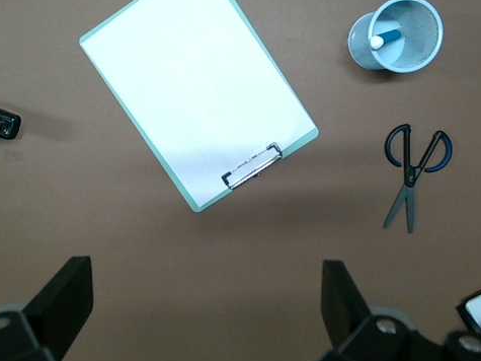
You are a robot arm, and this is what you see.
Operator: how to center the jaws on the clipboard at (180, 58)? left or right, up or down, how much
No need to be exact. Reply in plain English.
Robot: 7 centimetres to the left and 11 centimetres up, then it's aligned.
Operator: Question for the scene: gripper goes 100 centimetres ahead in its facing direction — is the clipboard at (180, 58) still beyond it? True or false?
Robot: False
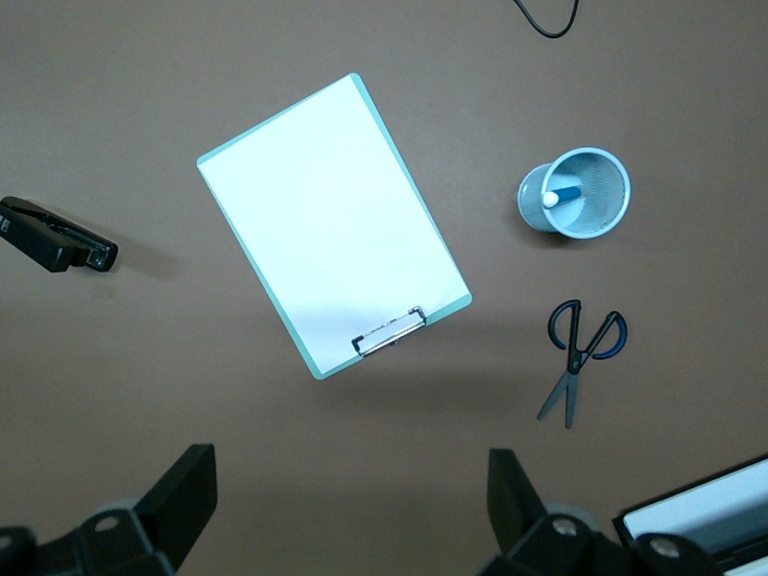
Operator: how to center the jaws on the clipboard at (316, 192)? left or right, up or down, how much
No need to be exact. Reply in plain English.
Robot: 7 centimetres to the left and 13 centimetres up, then it's aligned.
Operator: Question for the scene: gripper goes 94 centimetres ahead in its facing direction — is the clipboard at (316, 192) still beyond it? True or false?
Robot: False
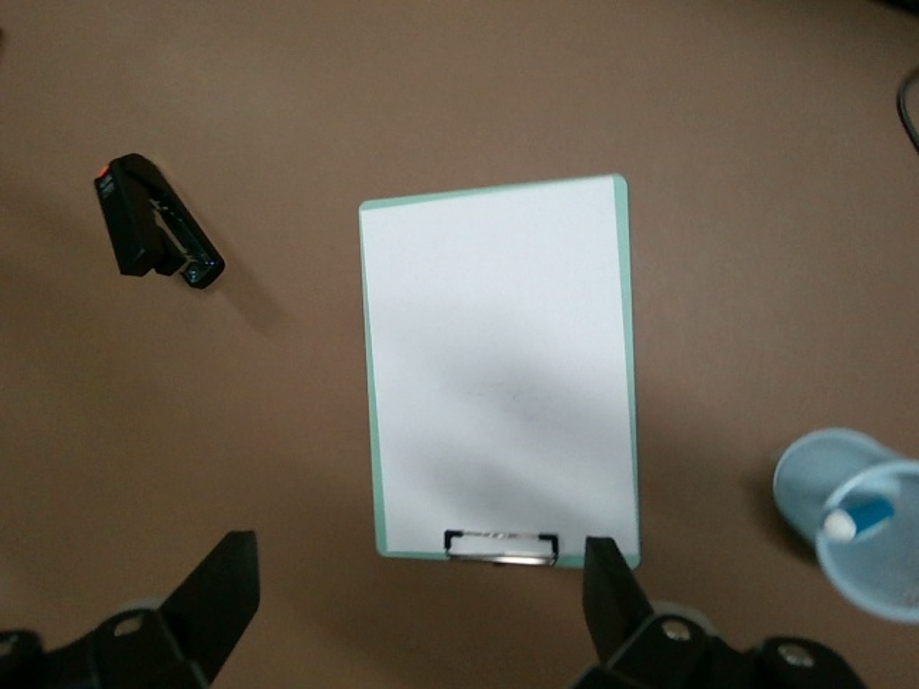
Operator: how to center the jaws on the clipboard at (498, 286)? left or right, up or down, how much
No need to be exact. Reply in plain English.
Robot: 4 centimetres to the right and 7 centimetres up, then it's aligned.
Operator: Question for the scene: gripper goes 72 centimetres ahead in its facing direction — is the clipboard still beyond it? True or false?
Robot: False
